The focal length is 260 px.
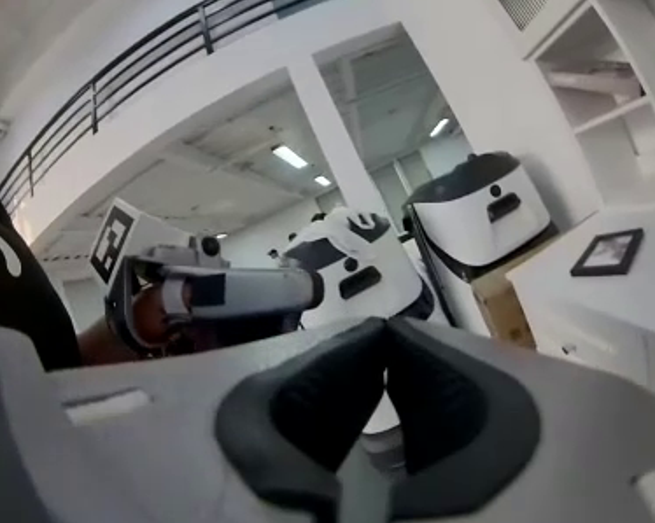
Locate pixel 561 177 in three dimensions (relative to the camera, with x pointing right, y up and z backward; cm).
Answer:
(107.1, 33.1, -87.4)

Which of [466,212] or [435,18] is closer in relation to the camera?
[466,212]

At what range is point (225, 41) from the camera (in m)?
1.921

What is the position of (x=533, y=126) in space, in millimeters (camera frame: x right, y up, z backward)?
(964, 596, -884)

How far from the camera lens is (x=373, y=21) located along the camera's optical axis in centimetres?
152.8

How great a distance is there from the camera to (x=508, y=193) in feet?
2.956

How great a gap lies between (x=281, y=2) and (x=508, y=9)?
2.458 m

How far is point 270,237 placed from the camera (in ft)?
16.653

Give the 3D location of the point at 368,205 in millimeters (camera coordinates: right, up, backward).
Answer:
(272, 371, -1736)

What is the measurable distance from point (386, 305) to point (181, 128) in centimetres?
216.9

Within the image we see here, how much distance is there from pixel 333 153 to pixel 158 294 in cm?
173.9

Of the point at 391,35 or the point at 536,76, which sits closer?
the point at 536,76

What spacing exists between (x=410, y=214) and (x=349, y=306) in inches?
23.26

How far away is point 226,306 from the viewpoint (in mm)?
153

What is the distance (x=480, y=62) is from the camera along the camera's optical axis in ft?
3.167

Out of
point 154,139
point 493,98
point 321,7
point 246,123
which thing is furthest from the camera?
point 246,123

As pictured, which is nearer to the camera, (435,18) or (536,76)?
(536,76)

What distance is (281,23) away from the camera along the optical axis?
1.627 m

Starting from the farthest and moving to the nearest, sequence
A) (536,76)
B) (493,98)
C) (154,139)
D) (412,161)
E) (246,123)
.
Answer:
(412,161), (246,123), (154,139), (493,98), (536,76)

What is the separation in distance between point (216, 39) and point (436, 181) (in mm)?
2456

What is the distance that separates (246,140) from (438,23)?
268.1cm

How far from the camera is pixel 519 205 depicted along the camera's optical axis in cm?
90.5

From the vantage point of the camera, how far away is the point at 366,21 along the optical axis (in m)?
1.536
